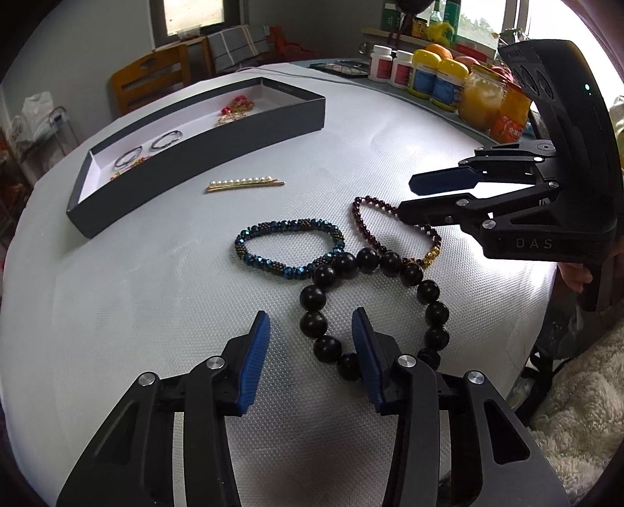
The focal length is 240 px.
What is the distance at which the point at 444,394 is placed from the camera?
6.2 centimetres

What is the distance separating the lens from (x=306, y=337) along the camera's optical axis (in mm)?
125

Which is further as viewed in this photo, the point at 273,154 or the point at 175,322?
the point at 273,154

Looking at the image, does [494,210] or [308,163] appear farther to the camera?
[308,163]

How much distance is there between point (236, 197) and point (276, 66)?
58.2 cm

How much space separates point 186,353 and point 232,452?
6.2cm

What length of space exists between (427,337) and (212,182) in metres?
0.203

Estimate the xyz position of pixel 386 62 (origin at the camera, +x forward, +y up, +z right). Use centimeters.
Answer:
(38.6, 43.5, 16.7)

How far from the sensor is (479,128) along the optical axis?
1.045 ft

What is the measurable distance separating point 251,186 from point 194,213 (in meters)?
0.054

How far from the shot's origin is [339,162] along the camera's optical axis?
219 millimetres

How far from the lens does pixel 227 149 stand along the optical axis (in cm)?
21.0

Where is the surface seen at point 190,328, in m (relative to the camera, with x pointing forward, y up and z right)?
(0.126, -0.042, -0.072)

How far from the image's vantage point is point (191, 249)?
0.159m

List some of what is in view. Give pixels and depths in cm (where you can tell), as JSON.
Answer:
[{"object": "black large-bead bracelet", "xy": [312, 296]}, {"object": "blue beaded bracelet", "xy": [289, 246]}, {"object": "dark box", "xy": [195, 156], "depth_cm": 19.3}, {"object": "pearl hair clip", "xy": [246, 183], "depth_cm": 19.5}, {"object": "dark red bead bracelet", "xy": [363, 227]}, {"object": "fluffy cloth", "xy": [577, 410]}]

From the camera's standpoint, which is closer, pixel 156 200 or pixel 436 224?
pixel 436 224

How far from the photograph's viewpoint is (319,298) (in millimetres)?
128

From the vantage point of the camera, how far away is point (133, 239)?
16.4 centimetres
